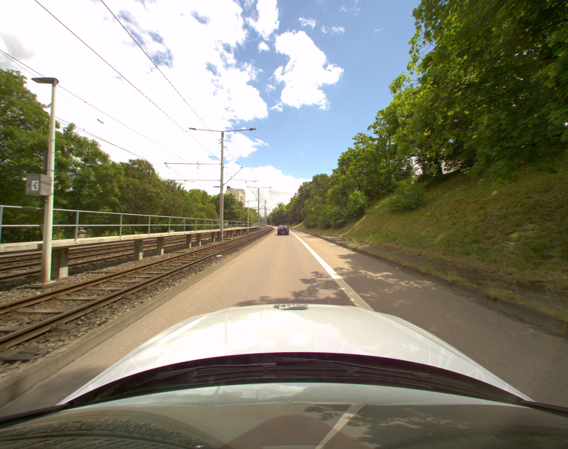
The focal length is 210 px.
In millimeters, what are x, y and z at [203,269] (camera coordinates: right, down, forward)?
(-2628, 1430, 6597)

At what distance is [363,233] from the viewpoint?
16.7 meters

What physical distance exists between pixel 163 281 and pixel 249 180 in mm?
15868

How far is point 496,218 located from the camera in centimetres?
772

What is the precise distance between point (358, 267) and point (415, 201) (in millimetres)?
9263

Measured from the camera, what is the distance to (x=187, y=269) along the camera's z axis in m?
7.47

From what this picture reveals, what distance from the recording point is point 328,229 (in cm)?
3124

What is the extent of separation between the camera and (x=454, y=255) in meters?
7.29

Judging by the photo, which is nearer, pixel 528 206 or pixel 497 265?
pixel 497 265

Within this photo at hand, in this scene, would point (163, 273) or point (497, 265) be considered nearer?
point (497, 265)

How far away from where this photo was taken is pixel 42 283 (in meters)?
5.34

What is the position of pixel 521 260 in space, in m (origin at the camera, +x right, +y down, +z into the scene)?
(5.92, 0.93, 5.39)

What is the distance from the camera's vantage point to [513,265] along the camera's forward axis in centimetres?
541

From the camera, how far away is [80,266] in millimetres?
8056

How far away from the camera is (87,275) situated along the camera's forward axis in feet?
22.6

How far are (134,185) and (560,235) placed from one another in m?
30.9

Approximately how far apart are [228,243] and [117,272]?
11.3 metres

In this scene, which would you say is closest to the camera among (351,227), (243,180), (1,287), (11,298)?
(11,298)

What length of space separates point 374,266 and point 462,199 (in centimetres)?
743

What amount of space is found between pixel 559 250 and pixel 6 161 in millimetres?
33806

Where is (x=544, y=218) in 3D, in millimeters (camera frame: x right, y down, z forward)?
(7599, -137, 6296)

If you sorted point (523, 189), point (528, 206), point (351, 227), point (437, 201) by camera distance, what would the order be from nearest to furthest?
point (528, 206), point (523, 189), point (437, 201), point (351, 227)

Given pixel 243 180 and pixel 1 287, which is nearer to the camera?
pixel 1 287
